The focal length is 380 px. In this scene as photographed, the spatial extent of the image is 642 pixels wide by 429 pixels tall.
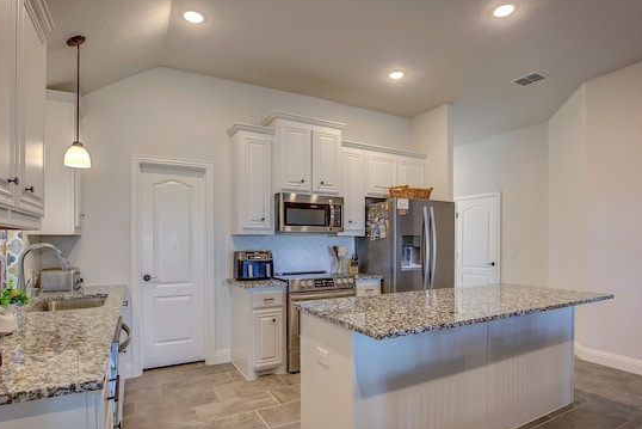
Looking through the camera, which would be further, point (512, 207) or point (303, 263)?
point (512, 207)

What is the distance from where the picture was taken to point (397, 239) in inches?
162

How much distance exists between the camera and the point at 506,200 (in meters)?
5.73

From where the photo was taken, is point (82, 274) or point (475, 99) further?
point (475, 99)

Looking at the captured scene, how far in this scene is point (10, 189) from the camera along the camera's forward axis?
1413 mm

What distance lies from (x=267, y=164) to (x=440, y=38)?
1972 mm

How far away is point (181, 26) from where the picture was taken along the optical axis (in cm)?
316

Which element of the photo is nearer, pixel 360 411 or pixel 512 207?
pixel 360 411

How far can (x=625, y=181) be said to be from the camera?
3684 mm

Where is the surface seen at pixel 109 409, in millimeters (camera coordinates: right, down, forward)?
(-889, 820, 1579)

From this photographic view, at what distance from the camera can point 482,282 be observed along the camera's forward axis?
6095 mm

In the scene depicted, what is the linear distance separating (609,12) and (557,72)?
104cm

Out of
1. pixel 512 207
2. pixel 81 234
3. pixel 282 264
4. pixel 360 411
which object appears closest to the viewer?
pixel 360 411

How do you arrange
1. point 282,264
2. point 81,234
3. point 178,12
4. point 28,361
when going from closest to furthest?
point 28,361 → point 178,12 → point 81,234 → point 282,264

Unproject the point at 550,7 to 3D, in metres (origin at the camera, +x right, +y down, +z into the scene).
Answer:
(1.68, -1.51, 2.78)

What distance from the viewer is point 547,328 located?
8.91ft

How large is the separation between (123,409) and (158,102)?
2.80m

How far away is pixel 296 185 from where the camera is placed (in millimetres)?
4028

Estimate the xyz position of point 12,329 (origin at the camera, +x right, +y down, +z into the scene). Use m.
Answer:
(-1.41, 0.53, 1.74)

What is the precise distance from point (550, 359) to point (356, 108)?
356 centimetres

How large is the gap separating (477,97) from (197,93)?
3.20m

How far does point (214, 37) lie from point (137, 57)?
0.72 metres

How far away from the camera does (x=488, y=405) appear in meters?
2.36
